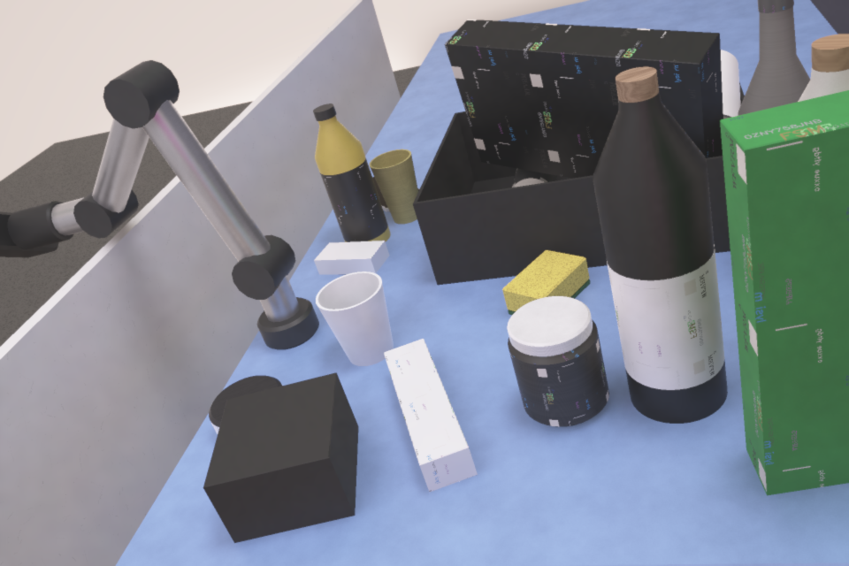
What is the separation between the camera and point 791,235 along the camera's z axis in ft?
1.638

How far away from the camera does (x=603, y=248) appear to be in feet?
3.107

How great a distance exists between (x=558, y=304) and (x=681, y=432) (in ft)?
0.515

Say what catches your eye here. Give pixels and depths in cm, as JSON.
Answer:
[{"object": "block", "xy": [351, 257], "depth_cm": 110.1}]

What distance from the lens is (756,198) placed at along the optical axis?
487 mm

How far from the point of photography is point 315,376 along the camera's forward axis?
92.4cm

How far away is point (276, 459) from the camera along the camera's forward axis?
696 mm

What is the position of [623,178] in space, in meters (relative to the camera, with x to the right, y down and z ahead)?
(0.151, -0.080, 0.601)

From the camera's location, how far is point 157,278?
1.124 metres

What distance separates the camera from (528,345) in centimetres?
70.0

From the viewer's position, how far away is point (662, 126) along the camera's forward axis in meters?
0.590

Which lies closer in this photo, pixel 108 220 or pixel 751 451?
pixel 751 451

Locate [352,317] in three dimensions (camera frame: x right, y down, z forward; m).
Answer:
(-0.079, 0.038, 0.867)

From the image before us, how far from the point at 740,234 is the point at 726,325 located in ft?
1.004

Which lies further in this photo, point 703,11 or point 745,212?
point 703,11

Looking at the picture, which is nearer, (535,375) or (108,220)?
(535,375)

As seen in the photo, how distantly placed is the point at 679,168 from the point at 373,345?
425mm

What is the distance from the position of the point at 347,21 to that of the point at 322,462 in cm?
151.7
